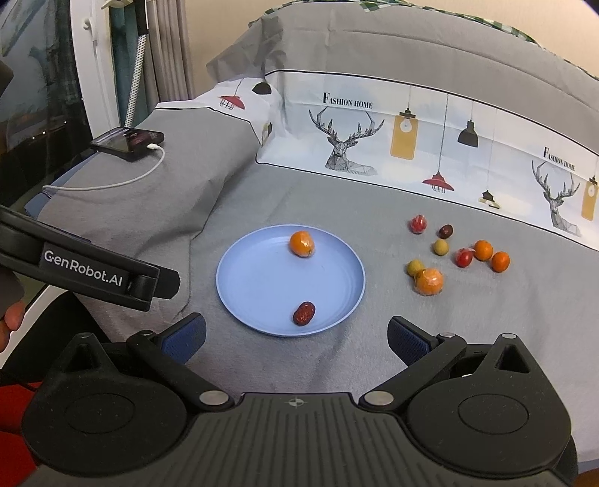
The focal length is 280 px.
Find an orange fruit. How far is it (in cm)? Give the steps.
Position in the image: (300, 242)
Opposite edges: (296, 232), (306, 256)
Span in the image = sqrt((306 - 296)**2 + (256 - 232)**2) = 26 px
Physical span ~ 4.1 cm
Depth = focal length * physical span / span in the image = 280 * 4.1 / 26 = 44.2 cm
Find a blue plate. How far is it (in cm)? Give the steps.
Position in the image: (262, 281)
Opposite edges: (216, 280), (365, 280)
Span in the image = 365 - 216 = 149 px
Physical span ~ 19.9 cm
Depth = focal length * physical span / span in the image = 280 * 19.9 / 149 = 37.4 cm
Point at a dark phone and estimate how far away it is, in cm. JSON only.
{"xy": [125, 142], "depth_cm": 37.1}
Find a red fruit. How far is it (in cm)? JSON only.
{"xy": [419, 222], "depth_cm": 46.4}
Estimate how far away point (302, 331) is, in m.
0.327
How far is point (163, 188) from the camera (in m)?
0.366
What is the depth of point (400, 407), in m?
0.055
